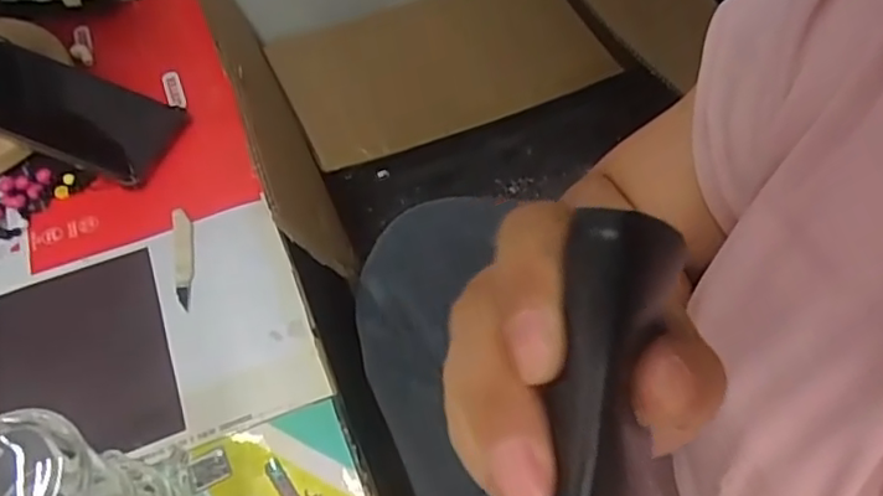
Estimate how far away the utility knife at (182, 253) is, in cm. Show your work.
Opposite edges: (181, 208), (187, 311)
True size across the view ~ 6.9 cm
Size in the image = sqrt((187 - 181)**2 + (311 - 208)**2) = 103 px
Focal length ~ 720 px
Depth = focal length * true size / size in the image = 720 * 6.9 / 103 = 48.2 cm
